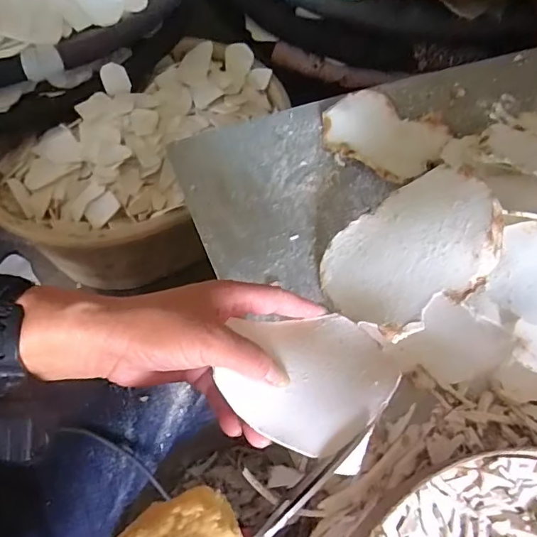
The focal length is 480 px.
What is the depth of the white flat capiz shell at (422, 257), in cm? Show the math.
Opposite edges: (333, 307), (495, 198)
Real size: about 15.9 cm
Apparent size = sqrt((495 - 333)^2 + (307 - 198)^2) = 195 px
Distance from the camera = focal length * real size / apparent size = 480 * 15.9 / 195 = 39.1 cm
